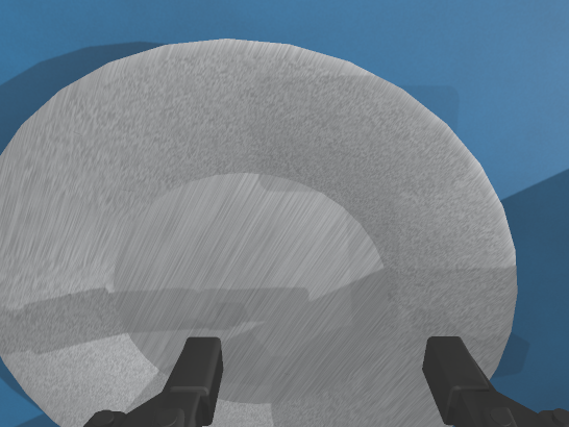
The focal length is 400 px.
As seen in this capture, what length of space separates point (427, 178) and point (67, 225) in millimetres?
120

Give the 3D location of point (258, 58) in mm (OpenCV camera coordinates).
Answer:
(-7, -41, 107)

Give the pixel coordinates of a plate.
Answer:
(246, 251)

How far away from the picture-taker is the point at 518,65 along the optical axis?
0.402ft

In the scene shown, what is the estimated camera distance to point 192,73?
0.111 m

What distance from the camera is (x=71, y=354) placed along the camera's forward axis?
15.7 centimetres

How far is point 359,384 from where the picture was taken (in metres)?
0.165

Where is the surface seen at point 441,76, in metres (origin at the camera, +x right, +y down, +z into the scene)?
(0.049, -0.043, 0.125)

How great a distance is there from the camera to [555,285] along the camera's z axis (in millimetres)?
151

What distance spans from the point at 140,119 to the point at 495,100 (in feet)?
0.364

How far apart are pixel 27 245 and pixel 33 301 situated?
0.024m

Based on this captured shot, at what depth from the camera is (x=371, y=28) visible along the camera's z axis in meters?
0.121

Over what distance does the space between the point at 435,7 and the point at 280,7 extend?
4.6 cm

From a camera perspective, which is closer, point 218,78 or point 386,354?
point 218,78

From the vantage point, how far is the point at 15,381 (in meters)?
0.180

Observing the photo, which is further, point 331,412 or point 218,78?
point 331,412

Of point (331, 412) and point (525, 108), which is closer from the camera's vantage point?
point (525, 108)

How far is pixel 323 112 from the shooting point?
0.116 meters
